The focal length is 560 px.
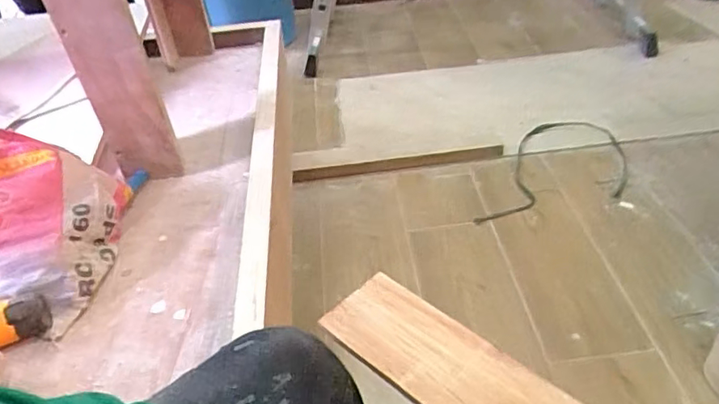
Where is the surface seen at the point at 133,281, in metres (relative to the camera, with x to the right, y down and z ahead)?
(-0.308, 0.108, 0.767)

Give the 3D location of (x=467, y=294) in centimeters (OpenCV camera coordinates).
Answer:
(23.5, 20.2, 123.0)

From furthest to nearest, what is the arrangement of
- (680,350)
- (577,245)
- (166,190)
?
(577,245)
(680,350)
(166,190)

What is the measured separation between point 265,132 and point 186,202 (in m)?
0.183

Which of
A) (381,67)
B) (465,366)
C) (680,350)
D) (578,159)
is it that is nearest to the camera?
(465,366)

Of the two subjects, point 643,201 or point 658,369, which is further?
point 643,201

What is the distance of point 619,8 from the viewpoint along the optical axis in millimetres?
2405

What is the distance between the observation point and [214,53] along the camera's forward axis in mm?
1380

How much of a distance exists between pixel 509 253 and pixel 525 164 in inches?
13.50

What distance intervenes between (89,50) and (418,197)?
2.848ft

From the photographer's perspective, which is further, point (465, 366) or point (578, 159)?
point (578, 159)

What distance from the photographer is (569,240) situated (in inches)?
52.73

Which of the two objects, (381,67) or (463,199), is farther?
(381,67)

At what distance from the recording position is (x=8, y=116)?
107.7 cm

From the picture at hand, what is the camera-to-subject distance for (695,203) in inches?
54.82

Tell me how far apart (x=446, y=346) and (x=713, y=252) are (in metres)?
1.062

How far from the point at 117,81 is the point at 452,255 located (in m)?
0.809

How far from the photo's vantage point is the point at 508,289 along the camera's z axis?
4.020 ft

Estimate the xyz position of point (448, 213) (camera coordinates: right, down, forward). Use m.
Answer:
(0.225, 0.029, 1.419)

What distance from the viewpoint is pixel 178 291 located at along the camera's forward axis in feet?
2.446

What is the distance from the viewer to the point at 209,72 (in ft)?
4.331

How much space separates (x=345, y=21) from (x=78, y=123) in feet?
4.550

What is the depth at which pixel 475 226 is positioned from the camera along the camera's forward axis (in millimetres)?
1398
